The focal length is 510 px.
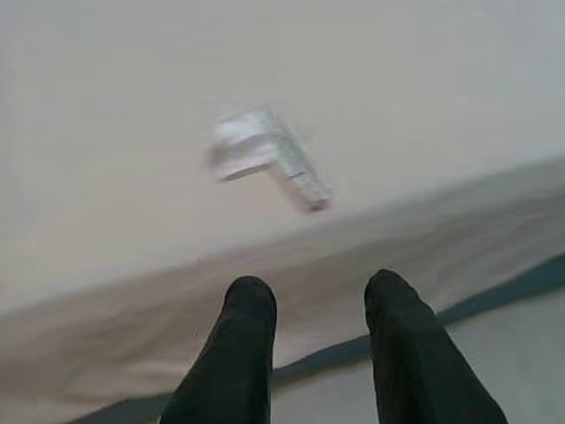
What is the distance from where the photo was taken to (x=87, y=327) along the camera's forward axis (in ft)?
1.607

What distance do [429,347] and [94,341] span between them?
0.495m

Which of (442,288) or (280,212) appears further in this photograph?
(442,288)

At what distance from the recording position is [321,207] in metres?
0.478

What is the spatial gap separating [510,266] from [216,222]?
39.3 cm

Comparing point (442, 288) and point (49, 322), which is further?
point (442, 288)

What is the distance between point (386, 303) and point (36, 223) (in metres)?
0.477

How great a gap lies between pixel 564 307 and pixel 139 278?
2.525 ft

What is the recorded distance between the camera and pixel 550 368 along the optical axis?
0.831 meters

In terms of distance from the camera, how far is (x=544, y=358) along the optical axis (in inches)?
33.00

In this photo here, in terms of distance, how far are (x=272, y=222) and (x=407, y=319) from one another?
393 millimetres

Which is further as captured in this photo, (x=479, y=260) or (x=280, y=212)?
(x=479, y=260)

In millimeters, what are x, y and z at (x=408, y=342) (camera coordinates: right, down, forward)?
(19, 19, 75)

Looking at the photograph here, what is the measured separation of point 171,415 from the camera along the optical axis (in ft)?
0.238

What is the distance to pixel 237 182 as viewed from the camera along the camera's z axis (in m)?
0.497

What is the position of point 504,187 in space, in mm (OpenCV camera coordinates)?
(223, -24, 513)

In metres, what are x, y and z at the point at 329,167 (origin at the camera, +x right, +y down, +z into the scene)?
(0.047, -0.043, 0.503)

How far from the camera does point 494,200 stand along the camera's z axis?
516 millimetres

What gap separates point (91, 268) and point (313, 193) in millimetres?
215

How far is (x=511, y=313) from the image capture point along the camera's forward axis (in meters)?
0.879

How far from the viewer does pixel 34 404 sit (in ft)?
1.833
